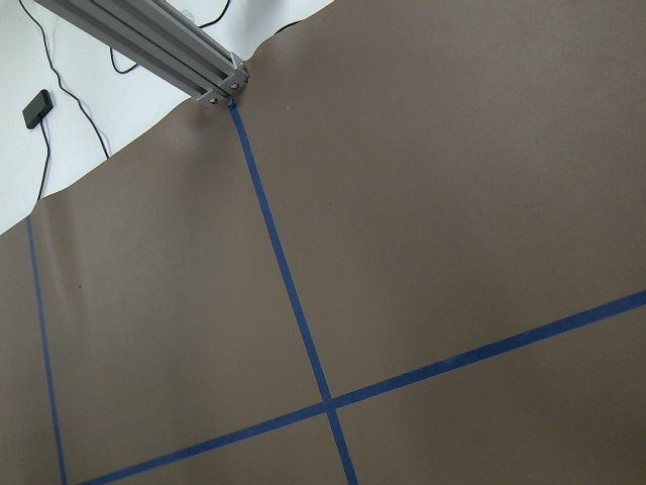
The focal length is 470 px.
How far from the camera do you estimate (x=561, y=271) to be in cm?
37.7

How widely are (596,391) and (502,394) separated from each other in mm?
68

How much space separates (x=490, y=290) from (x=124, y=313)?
0.44 m

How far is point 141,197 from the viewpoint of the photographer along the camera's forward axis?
1.991ft

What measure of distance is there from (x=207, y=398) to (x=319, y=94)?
356 millimetres

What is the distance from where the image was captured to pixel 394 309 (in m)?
0.43

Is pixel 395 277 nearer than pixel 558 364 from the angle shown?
No

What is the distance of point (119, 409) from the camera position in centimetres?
57.1

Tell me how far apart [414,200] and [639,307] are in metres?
0.20

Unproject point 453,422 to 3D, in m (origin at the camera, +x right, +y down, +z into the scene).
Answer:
(0.111, 0.155, 0.397)

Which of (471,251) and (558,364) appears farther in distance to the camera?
(471,251)

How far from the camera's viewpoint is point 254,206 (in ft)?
1.72

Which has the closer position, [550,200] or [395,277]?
[550,200]

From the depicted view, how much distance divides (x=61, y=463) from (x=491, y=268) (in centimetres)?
59.0

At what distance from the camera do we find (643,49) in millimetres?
373

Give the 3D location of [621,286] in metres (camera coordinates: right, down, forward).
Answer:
(0.229, 0.035, 0.357)

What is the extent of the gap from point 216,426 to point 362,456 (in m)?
0.17

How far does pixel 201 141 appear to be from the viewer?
1.883 feet

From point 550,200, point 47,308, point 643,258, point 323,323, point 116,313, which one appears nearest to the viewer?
point 643,258

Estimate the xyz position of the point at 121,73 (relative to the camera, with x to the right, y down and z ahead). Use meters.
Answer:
(-0.358, -0.298, 0.826)

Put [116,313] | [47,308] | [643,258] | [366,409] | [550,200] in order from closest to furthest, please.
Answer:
[643,258] → [550,200] → [366,409] → [116,313] → [47,308]

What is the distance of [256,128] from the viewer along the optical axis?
538mm

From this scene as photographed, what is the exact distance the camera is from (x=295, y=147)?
0.51 meters
